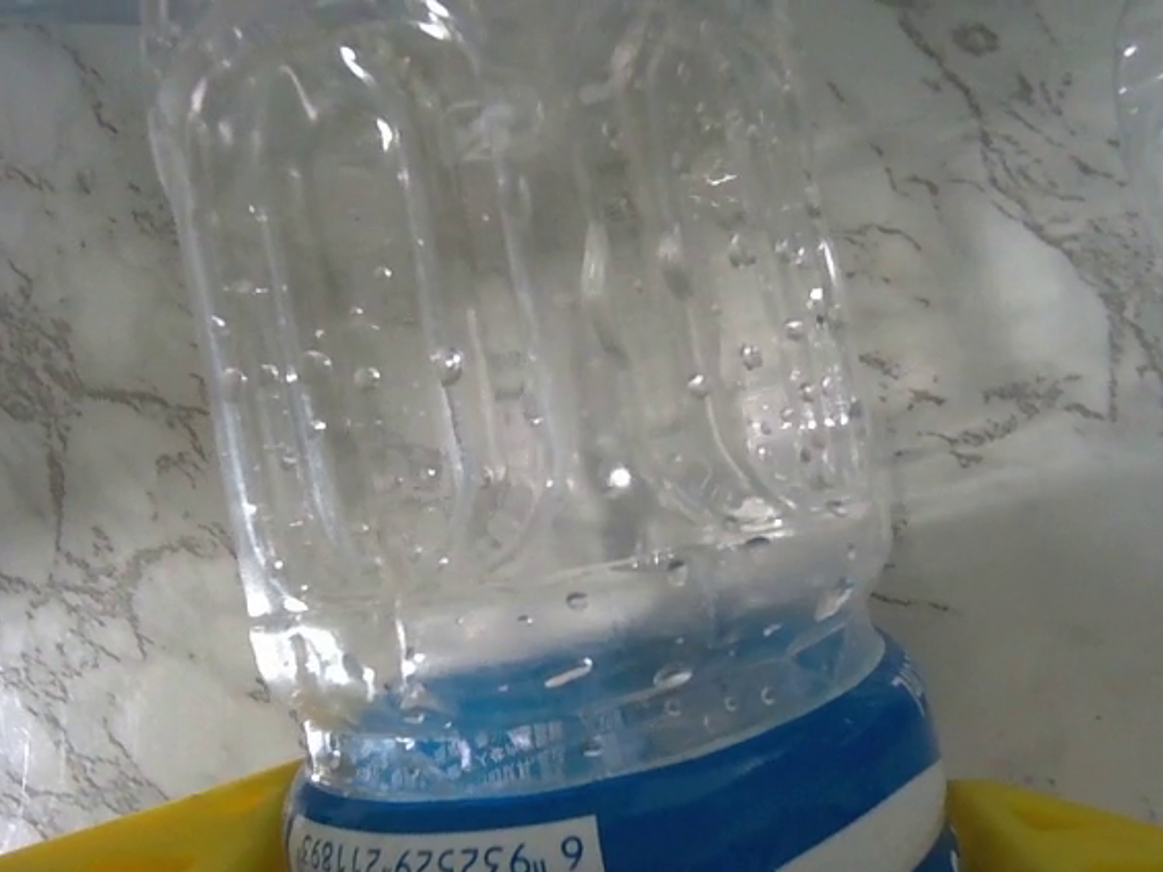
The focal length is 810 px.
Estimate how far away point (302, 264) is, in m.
0.119
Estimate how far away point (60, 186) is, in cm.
13.1
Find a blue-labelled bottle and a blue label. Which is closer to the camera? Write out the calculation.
Blue-labelled bottle: pixel (541, 407), depth ≈ 11.3 cm
Blue label: pixel (788, 860), depth ≈ 6.7 cm
Compare the depths: 6.7 < 11.3
Answer: blue label
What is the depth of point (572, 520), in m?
0.111
